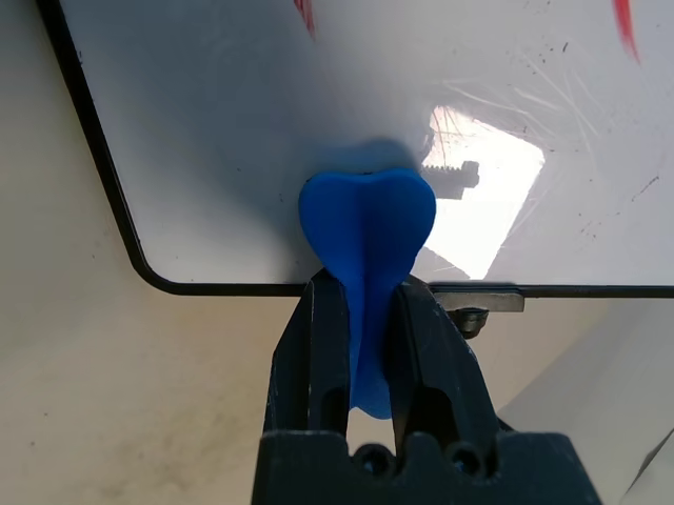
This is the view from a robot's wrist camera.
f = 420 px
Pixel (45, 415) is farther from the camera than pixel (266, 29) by 41 mm.
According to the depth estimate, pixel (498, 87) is 101 mm from the camera.
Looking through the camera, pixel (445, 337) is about 90 mm away.
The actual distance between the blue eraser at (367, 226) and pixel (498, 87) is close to 47 mm.
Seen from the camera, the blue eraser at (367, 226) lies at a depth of 103 mm.
